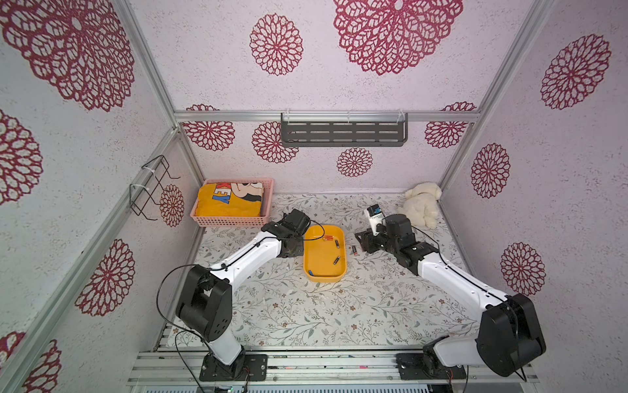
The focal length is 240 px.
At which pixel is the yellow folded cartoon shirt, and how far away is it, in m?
(245, 199), 1.126 m
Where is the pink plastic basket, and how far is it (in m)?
(219, 202), 1.089 m
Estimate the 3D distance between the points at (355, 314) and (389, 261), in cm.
26.9
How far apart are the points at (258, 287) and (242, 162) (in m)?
0.574
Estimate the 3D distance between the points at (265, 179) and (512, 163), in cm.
99.3
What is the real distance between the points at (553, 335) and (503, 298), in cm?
43.4
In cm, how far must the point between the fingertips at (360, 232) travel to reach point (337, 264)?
19.8
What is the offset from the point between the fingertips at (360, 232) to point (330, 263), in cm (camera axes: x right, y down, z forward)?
-10.0, 13.4, 12.6
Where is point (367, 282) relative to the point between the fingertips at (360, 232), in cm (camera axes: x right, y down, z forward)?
4.2, 19.9, 7.8
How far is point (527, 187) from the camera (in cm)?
77.7
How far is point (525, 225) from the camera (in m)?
0.783
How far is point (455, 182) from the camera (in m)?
1.167
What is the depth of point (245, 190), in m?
1.162
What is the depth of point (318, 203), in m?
1.207
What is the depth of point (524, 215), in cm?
77.7
